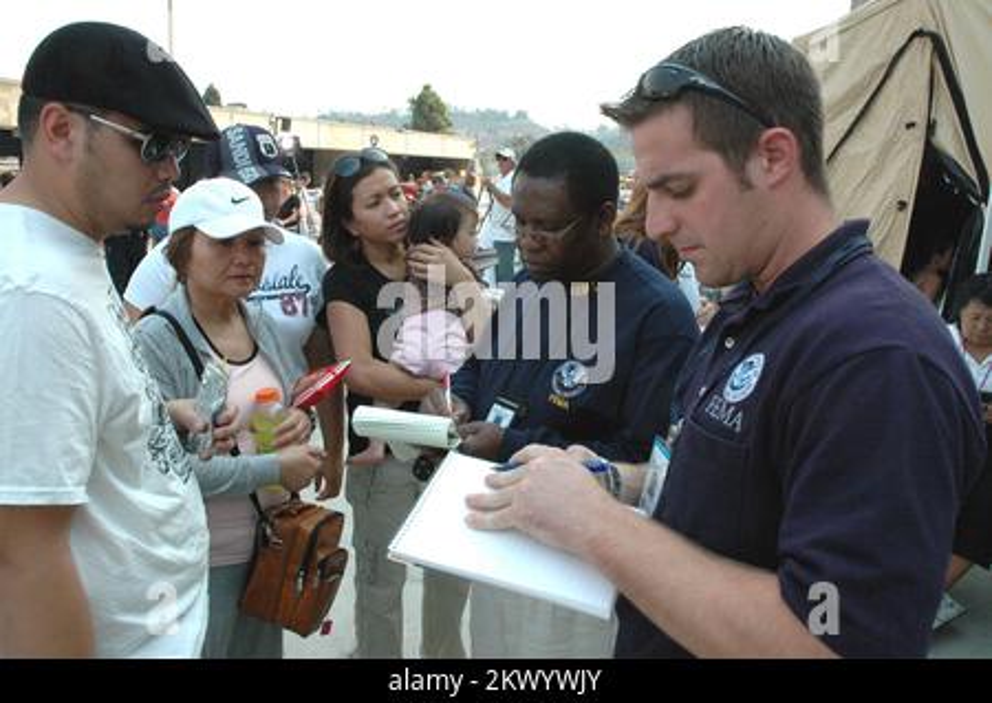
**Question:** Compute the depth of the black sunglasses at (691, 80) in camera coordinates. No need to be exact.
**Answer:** 111 centimeters

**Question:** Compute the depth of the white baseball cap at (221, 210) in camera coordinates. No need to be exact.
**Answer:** 183 centimeters

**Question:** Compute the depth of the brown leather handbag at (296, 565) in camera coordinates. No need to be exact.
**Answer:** 176 centimeters

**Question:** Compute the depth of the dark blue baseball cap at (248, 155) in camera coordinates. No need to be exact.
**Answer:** 240 centimeters

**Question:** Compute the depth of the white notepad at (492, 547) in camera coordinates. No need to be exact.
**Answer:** 118 centimeters

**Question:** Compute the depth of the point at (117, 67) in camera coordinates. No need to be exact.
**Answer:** 127 centimeters

